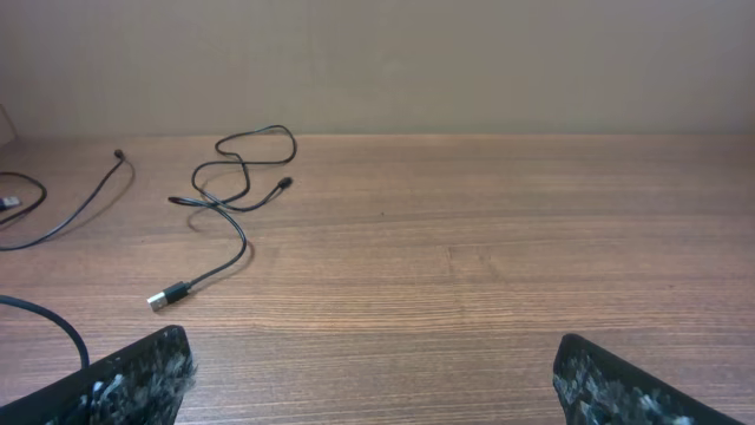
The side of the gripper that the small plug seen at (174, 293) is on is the left.
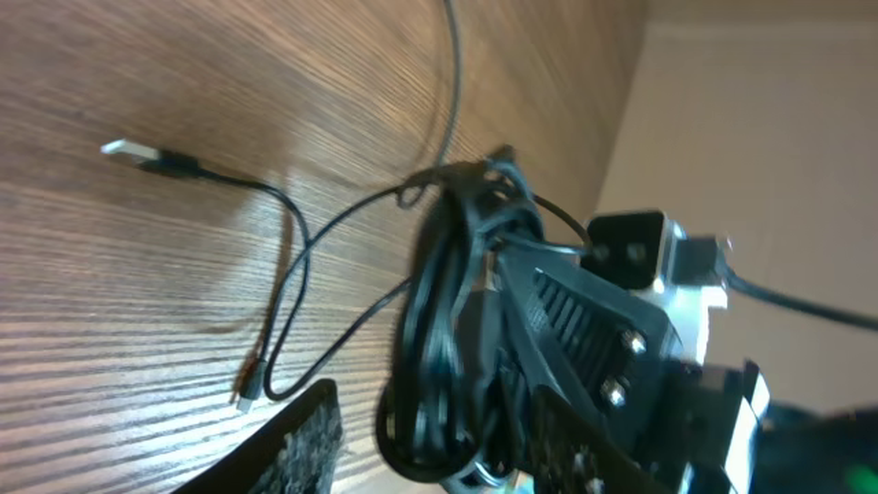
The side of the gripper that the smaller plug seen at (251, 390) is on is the left.
